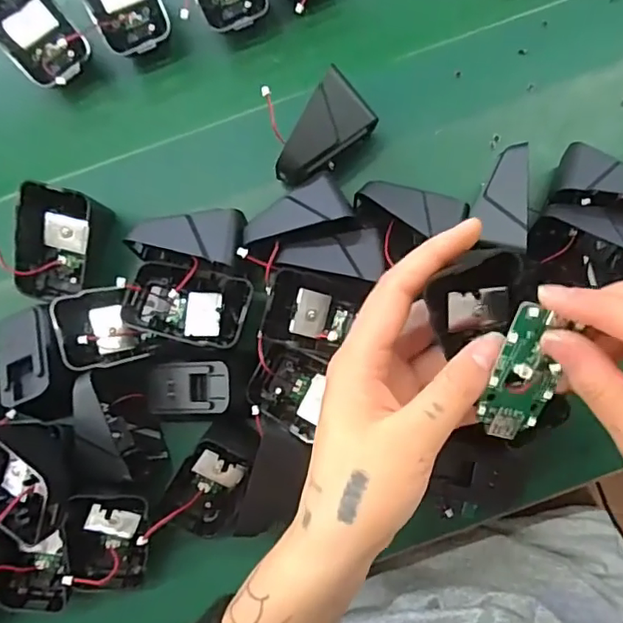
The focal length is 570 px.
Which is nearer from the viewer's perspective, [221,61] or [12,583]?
[12,583]

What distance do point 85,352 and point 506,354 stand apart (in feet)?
0.788

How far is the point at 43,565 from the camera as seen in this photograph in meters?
0.362

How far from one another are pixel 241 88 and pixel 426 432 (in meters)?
0.290

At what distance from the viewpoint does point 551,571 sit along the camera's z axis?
37.2 centimetres

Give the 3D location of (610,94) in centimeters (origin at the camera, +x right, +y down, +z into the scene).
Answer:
(19.6, -14.1, 34.9)

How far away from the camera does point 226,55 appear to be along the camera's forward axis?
0.411 metres

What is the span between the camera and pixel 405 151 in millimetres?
367

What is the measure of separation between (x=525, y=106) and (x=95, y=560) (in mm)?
391

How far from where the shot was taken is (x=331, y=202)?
33.0 centimetres

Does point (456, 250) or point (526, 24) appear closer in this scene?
point (456, 250)

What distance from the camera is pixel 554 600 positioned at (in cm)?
35.8

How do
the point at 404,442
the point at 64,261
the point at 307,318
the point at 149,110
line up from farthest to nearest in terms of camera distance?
the point at 149,110
the point at 64,261
the point at 307,318
the point at 404,442

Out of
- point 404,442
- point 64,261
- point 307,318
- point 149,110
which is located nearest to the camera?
point 404,442

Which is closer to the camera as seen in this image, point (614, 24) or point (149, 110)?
point (614, 24)

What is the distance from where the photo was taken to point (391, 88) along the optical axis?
372mm

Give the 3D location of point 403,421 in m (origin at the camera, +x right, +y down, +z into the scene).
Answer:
(0.039, 0.045, 0.226)

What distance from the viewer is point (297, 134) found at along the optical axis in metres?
0.334

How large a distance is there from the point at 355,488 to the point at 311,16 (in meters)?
0.320

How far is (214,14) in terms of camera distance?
0.391 meters

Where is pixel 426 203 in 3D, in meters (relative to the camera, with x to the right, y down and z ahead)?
(0.069, -0.063, 0.326)

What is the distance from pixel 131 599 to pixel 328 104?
32.8 cm

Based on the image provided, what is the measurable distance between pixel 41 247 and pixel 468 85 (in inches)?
11.31
